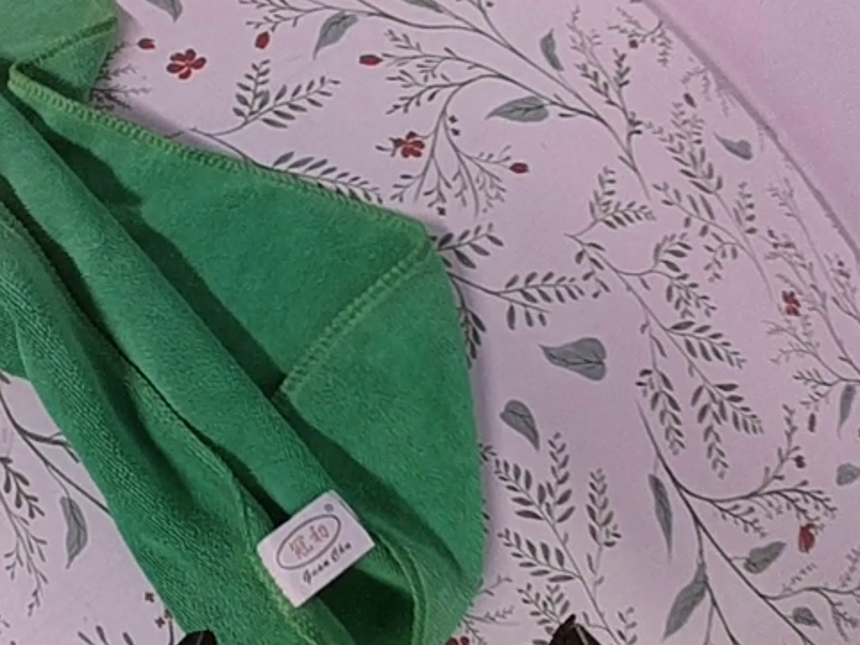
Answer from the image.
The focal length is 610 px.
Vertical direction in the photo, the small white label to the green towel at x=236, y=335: up.
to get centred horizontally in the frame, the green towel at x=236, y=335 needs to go right.
